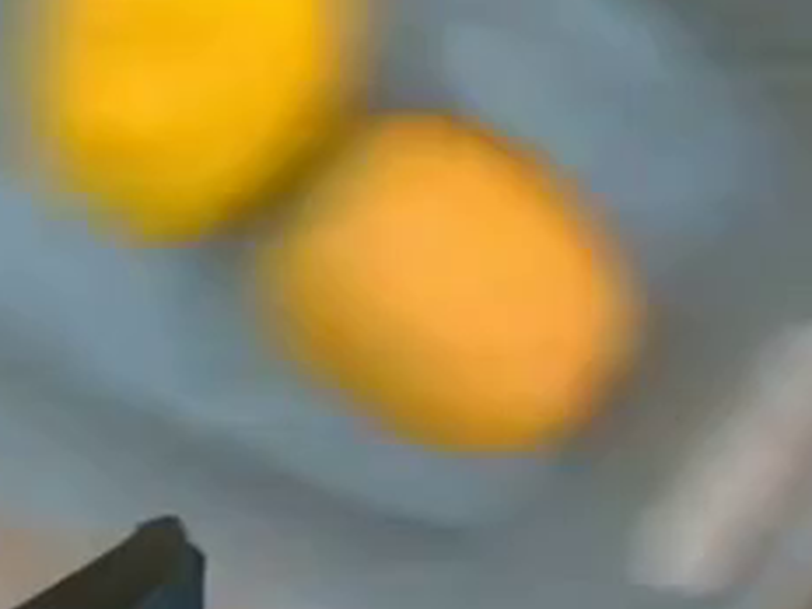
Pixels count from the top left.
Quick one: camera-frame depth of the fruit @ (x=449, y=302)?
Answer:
Depth: 7.4 inches.
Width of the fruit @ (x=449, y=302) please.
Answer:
I'd say 2.5 inches.
